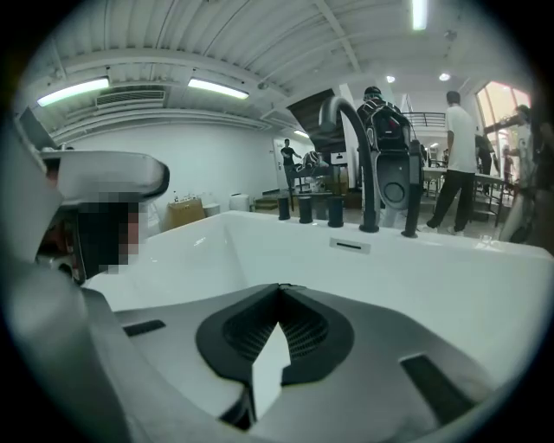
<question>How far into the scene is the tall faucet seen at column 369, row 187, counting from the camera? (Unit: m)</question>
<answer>The camera is 0.275 metres from the tall faucet seen at column 369, row 187.</answer>
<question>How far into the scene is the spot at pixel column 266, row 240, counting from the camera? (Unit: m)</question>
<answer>The camera is 0.543 metres from the spot at pixel column 266, row 240.</answer>
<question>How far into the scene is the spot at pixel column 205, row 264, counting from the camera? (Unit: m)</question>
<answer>The camera is 0.648 metres from the spot at pixel column 205, row 264.</answer>
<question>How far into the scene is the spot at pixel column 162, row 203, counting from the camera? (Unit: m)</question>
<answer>The camera is 2.187 metres from the spot at pixel column 162, row 203.</answer>
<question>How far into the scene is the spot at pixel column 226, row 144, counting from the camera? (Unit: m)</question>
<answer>The camera is 3.076 metres from the spot at pixel column 226, row 144.</answer>
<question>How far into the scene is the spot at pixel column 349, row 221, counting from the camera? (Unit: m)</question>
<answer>The camera is 1.860 metres from the spot at pixel column 349, row 221.</answer>
